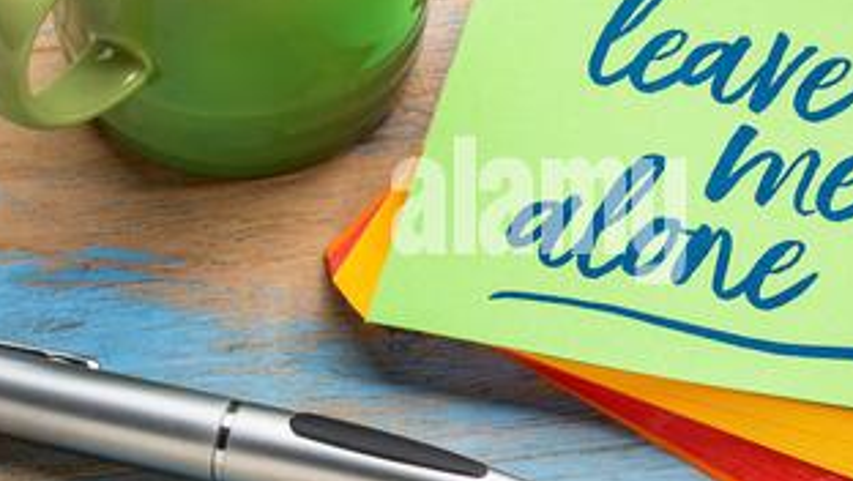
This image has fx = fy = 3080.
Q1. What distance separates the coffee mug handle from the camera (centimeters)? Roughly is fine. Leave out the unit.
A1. 39

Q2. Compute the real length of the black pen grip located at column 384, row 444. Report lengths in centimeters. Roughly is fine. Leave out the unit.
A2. 3

